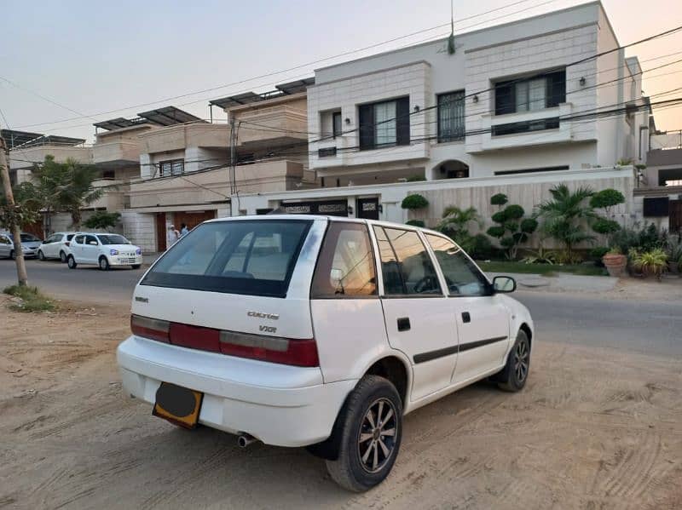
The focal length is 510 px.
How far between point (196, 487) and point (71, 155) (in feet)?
145

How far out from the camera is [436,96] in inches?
962

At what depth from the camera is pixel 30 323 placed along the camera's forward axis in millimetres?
8320

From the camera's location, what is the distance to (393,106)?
83.1ft

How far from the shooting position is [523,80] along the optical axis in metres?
21.9

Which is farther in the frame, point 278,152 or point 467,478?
point 278,152

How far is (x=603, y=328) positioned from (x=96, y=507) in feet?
26.3

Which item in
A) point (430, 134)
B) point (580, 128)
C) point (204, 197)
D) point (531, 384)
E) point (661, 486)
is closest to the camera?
point (661, 486)

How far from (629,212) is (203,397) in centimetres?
1761

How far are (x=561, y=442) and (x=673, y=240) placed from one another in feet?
47.3

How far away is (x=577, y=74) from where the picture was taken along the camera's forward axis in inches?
804

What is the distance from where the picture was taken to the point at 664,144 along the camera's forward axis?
41.2 meters

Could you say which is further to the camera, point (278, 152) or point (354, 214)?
point (278, 152)

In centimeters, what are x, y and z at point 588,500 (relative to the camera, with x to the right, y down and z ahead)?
(149, 148, 309)

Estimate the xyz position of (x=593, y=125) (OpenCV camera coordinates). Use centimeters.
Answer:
(990, -508, 2006)

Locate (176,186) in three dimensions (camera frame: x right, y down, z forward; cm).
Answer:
(-1028, -433, 3209)

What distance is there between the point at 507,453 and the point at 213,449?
2137mm

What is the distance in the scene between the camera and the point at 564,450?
375cm

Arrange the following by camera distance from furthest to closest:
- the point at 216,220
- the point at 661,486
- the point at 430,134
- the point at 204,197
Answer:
the point at 204,197 → the point at 430,134 → the point at 216,220 → the point at 661,486

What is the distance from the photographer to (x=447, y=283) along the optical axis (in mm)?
4121

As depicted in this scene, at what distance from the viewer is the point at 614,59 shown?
23.0 meters

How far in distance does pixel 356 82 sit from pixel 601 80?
11.1 m

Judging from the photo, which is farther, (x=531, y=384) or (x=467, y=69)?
(x=467, y=69)
